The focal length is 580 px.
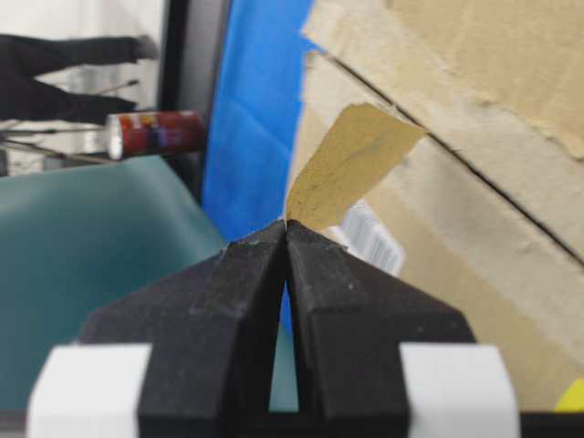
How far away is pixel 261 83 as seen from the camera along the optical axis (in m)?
0.518

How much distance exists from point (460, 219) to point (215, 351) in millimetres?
141

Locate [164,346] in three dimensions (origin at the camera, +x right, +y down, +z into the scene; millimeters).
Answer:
(-13, 15, 67)

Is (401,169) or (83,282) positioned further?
(83,282)

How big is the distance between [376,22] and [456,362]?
0.173 m

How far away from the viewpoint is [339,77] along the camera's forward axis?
23.8cm

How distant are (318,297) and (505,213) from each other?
0.110 metres

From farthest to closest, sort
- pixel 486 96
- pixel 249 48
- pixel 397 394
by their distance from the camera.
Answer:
pixel 249 48 > pixel 486 96 > pixel 397 394

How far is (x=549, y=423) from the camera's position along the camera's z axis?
64 mm

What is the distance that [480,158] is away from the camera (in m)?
0.179

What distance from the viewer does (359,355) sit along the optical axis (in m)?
0.067

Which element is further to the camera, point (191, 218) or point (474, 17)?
point (191, 218)

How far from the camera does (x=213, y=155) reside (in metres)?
0.635

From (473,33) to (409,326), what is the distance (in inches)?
5.20

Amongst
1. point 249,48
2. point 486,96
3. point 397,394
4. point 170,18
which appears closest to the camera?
point 397,394

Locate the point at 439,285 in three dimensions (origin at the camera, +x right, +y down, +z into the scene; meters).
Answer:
(0.055, 0.025, 0.203)

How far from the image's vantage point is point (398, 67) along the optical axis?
206 mm

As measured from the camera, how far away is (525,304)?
170mm

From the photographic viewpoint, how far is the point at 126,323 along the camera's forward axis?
0.070 metres

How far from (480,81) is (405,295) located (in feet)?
0.373

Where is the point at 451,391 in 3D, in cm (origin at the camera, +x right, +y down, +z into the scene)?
(1.8, 1.9, 6.2)

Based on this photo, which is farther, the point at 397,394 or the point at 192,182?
the point at 192,182

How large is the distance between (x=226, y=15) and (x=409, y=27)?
0.392 meters
